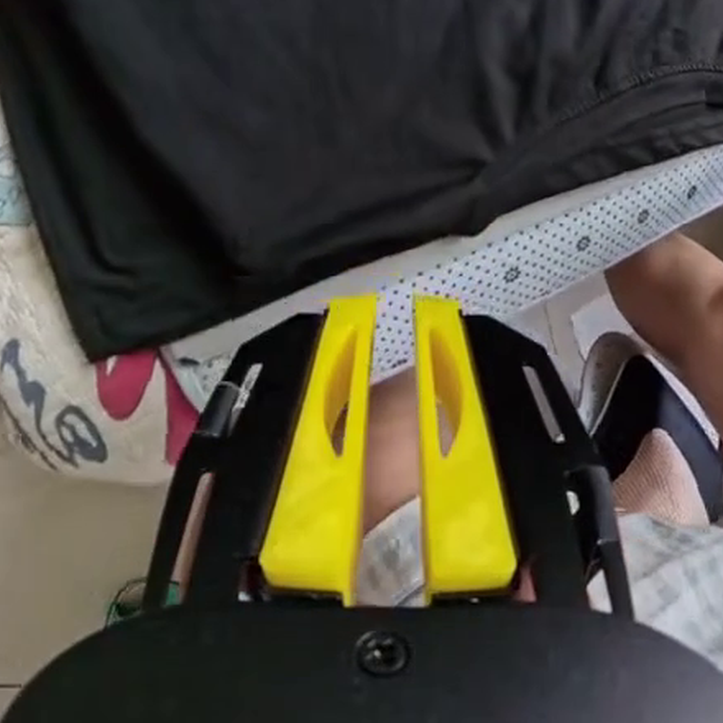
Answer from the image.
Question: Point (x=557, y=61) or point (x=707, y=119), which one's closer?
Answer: point (x=557, y=61)

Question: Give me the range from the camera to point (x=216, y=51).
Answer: 162 mm

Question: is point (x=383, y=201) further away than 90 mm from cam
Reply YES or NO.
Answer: YES

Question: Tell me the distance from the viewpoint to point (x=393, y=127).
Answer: 193 mm

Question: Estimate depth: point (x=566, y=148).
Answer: 214 mm

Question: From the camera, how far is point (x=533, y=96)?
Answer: 196 mm

